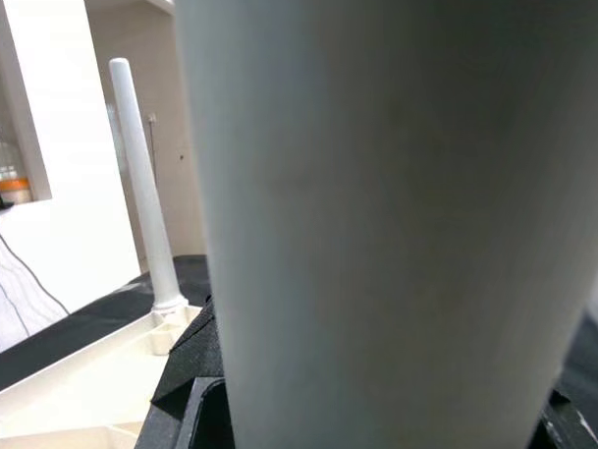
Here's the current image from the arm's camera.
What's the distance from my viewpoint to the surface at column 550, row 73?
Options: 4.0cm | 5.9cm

4.0cm

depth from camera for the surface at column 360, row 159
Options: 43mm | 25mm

43mm

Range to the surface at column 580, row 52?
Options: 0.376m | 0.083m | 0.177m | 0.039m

0.039m

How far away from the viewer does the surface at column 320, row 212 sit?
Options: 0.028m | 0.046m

0.046m

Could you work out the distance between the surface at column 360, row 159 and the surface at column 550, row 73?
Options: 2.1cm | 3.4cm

2.1cm

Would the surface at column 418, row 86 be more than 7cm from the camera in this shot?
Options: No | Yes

No

